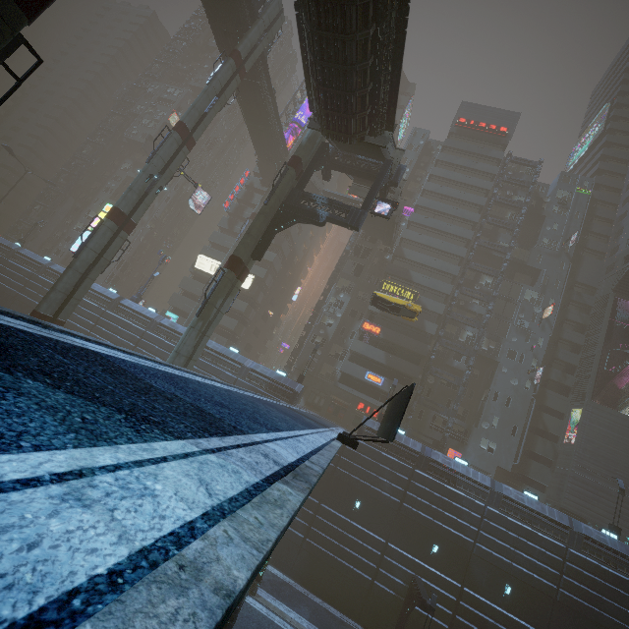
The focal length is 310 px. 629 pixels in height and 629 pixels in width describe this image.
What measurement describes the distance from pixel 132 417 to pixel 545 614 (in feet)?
113

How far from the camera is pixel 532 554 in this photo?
23859mm

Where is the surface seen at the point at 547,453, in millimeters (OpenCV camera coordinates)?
(28180, 16789, 37969)

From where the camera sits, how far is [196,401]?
488 centimetres

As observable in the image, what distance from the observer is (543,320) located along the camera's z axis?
4172 cm

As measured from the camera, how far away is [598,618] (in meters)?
22.2

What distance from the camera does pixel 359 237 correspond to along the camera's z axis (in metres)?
47.2

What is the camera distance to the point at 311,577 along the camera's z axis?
993 inches

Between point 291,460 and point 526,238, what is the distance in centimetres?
5759

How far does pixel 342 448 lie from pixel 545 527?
54.8ft

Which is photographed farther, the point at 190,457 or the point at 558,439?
the point at 558,439

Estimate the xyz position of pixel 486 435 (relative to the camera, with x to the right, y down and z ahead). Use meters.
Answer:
(20.76, 14.69, 38.06)

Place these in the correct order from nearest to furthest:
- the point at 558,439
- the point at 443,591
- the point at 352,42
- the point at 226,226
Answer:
the point at 352,42
the point at 443,591
the point at 558,439
the point at 226,226

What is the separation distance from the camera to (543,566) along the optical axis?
2355 cm

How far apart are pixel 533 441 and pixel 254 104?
2102 inches

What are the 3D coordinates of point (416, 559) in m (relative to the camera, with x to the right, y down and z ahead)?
(7.97, 19.22, 24.66)

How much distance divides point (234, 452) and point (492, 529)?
30388 millimetres

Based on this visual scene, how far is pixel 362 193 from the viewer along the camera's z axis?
34.4 meters

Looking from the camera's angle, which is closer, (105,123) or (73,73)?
(105,123)

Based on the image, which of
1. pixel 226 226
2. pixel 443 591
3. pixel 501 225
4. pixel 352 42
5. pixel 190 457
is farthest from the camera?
pixel 226 226

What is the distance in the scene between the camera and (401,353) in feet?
131

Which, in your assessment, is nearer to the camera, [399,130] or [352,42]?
[352,42]

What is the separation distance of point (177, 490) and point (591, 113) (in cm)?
9472
